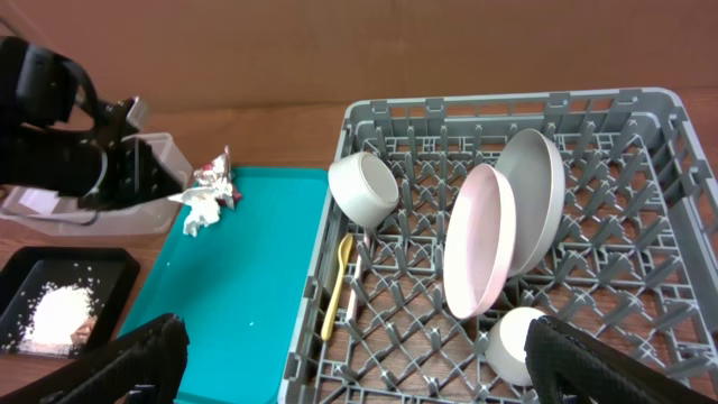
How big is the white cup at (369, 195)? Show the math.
Real size ≈ 10.2 cm
Edges: (344, 159), (384, 217)
Size in pixels = √((384 − 344)² + (217 − 159)²) = 70 px
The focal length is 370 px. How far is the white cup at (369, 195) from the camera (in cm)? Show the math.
Distance = focal length × real size ÷ size in pixels = 370 × 10.2 ÷ 70 = 53.9 cm
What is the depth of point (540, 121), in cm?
59.6
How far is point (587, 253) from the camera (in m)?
0.50
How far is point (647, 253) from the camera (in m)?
0.48
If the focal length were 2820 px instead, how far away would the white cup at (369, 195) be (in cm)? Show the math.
Distance = focal length × real size ÷ size in pixels = 2820 × 10.2 ÷ 70 = 410.9 cm
